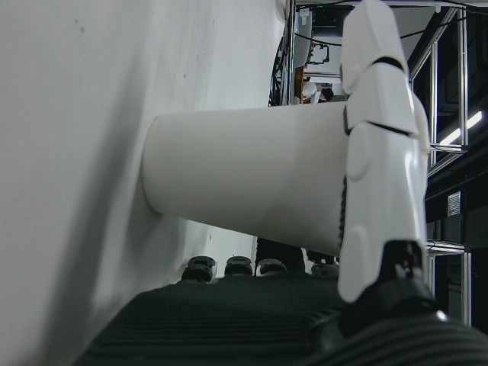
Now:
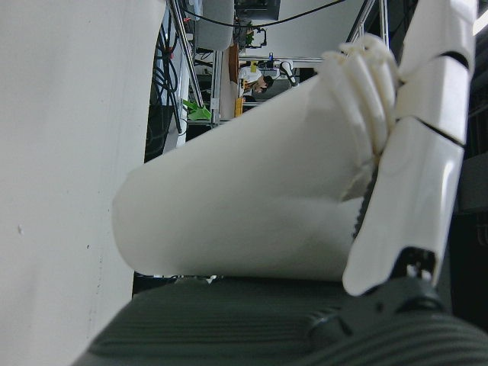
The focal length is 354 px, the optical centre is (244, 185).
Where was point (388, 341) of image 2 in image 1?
on the gripper
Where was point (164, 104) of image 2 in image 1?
hidden
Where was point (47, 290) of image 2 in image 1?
hidden
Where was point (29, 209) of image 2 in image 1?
hidden
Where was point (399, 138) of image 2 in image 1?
moved
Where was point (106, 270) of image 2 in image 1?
hidden
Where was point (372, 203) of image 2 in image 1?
moved
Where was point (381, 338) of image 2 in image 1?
on the gripper
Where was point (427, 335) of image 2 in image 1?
on the gripper
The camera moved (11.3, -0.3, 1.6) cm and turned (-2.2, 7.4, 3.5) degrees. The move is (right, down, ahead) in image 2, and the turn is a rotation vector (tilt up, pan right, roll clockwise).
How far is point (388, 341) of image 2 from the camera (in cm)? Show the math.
Same point in image 1: it moves with the camera, so can't triangulate
Depth: about 6.5 cm
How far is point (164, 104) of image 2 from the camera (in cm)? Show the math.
Same point in image 1: hidden, so can't triangulate
Depth: about 76.6 cm
